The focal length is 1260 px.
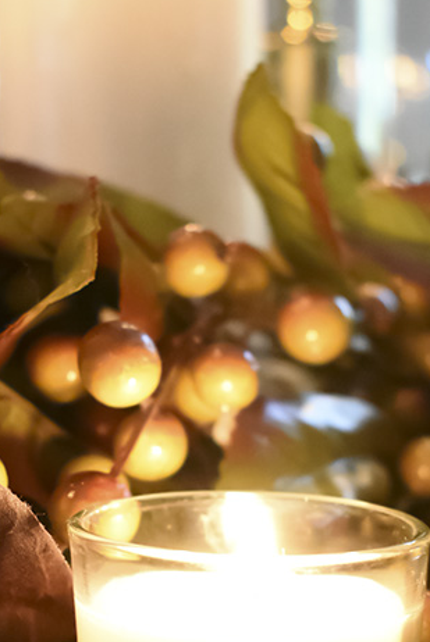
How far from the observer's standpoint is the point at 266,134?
33 centimetres

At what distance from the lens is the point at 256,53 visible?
49cm

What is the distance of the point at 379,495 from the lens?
0.31 metres

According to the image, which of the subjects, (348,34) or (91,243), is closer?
(91,243)

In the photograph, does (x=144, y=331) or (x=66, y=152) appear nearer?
(x=144, y=331)

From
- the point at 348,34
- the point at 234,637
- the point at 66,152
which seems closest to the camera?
the point at 234,637

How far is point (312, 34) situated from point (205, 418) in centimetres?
42

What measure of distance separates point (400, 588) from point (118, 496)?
0.07m

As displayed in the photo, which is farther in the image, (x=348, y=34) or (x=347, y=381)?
(x=348, y=34)

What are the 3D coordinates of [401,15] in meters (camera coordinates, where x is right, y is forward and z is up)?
(0.28, 1.91, 0.45)

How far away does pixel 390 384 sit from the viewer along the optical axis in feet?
1.12

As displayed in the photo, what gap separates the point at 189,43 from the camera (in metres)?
0.45

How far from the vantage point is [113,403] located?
0.91 ft

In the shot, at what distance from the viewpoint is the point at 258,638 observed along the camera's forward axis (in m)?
0.24

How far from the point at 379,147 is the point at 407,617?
102 cm

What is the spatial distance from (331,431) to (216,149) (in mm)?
172

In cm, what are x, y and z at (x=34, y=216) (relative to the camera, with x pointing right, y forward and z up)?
(-4, 31, 3)

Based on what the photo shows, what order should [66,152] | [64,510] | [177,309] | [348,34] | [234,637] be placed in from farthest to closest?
[348,34]
[66,152]
[177,309]
[64,510]
[234,637]

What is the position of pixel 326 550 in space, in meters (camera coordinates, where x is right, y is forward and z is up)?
(0.03, 0.28, -0.05)

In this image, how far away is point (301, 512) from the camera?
0.93 ft

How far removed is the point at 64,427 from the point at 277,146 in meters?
0.09

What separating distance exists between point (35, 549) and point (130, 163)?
0.74ft

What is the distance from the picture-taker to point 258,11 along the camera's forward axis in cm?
49
